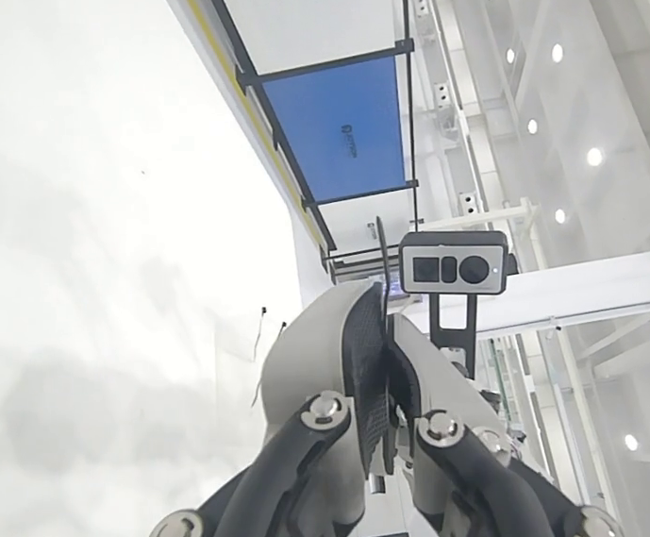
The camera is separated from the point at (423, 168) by 18 feet.
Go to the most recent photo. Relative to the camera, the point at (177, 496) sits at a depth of 1 foot.
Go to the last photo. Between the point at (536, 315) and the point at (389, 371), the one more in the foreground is the point at (389, 371).
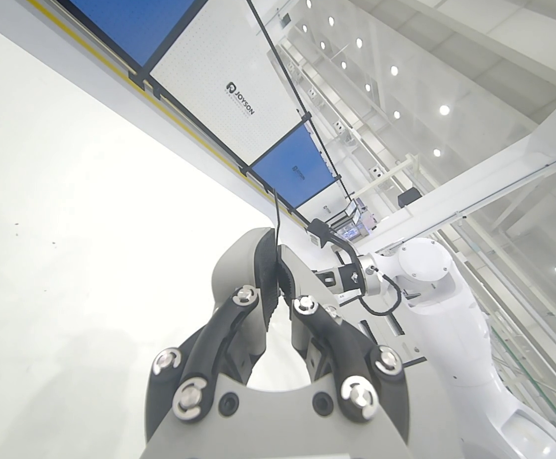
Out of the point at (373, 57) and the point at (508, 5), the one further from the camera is the point at (373, 57).
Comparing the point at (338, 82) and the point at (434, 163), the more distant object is the point at (338, 82).
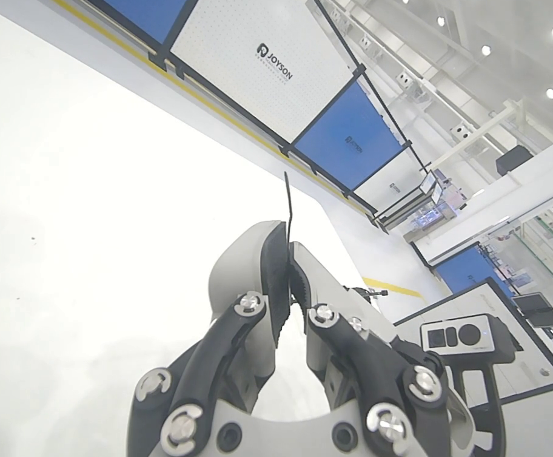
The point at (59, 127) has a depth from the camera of 1 foot.
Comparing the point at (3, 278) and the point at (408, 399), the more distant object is the point at (3, 278).
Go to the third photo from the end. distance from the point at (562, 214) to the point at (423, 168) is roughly 6 feet
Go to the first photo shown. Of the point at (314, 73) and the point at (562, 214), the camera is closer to the point at (314, 73).
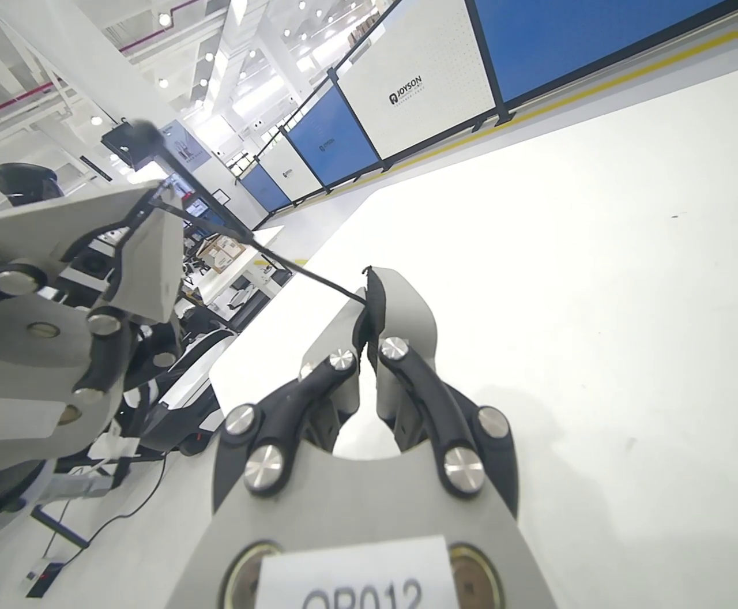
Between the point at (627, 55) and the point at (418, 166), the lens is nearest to the point at (627, 55).
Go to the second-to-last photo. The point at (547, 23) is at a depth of 11 feet.
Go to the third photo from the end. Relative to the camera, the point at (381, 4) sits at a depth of 13 feet.
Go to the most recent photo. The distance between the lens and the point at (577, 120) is 5 feet.
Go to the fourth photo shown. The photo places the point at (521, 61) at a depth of 6 feet.
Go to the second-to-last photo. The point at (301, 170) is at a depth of 9 feet.
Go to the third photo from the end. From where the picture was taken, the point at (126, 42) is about 5 feet away.
